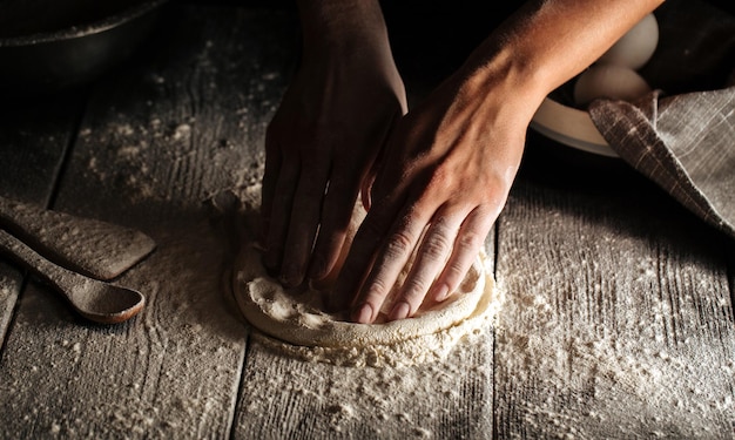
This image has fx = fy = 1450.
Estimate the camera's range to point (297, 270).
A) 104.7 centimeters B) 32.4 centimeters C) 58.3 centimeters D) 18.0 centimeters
A
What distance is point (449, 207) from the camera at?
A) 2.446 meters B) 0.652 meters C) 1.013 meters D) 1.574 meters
C
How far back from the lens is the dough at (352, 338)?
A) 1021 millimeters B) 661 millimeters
A
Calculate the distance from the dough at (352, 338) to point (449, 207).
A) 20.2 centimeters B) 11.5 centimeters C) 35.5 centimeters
B
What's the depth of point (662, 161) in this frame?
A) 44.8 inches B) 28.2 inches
A
